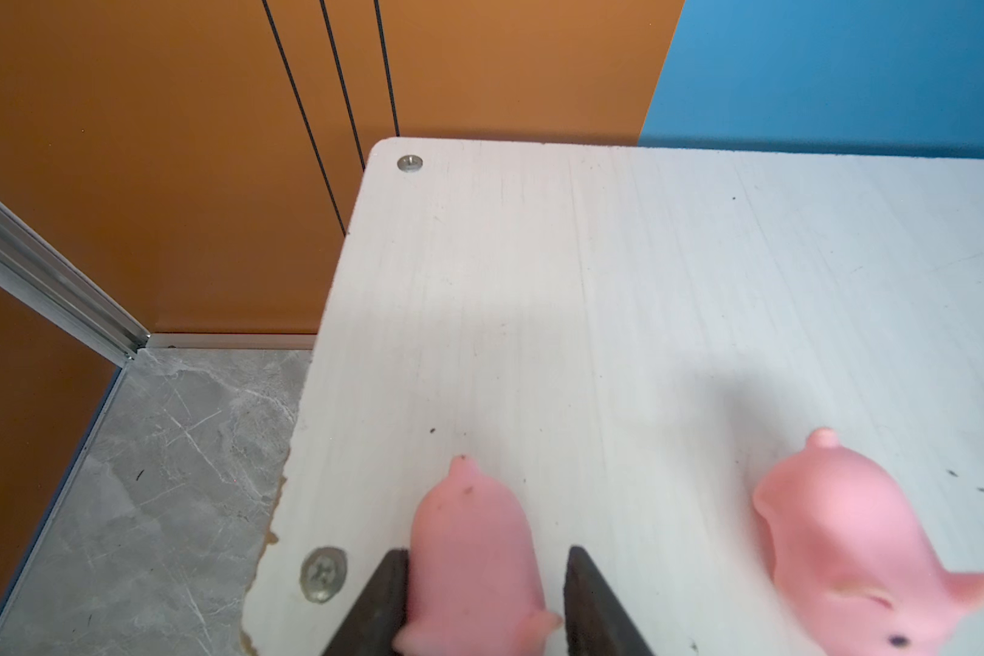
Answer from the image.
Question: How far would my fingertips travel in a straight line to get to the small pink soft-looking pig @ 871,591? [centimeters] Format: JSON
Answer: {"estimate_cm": 8.0}

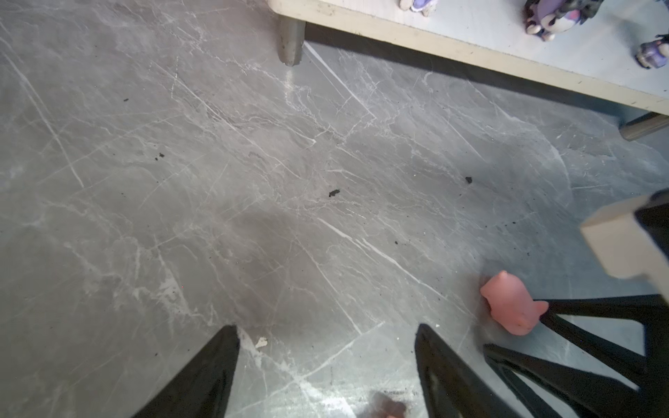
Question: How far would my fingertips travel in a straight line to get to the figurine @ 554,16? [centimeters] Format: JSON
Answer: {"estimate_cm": 29.0}

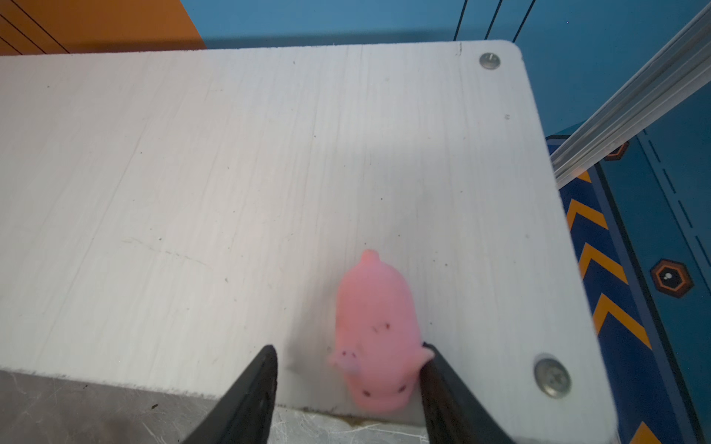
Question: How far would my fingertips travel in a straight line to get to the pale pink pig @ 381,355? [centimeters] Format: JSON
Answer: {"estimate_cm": 2.0}

